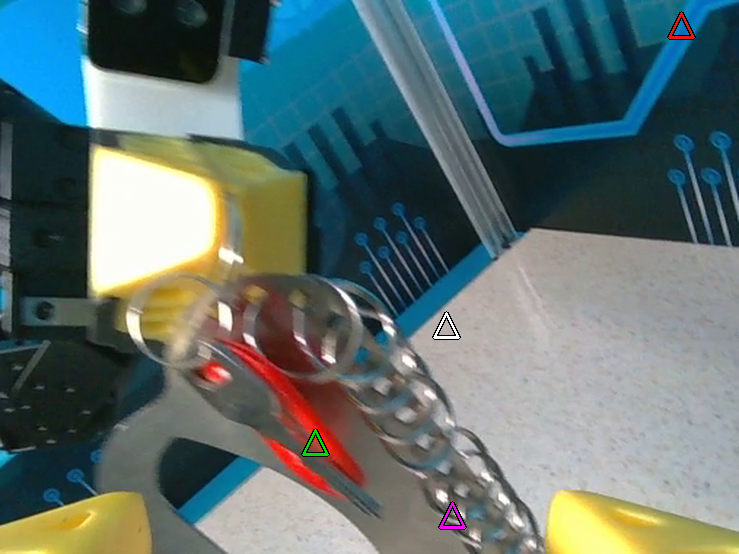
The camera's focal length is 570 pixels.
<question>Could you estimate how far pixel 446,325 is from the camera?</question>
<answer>approximately 780 mm</answer>
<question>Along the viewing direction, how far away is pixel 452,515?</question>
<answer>approximately 130 mm</answer>
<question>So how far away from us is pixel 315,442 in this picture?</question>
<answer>approximately 114 mm</answer>
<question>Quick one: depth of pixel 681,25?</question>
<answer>approximately 523 mm</answer>
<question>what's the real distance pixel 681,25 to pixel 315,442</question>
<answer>approximately 558 mm</answer>
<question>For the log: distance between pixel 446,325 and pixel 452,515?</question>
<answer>approximately 656 mm</answer>
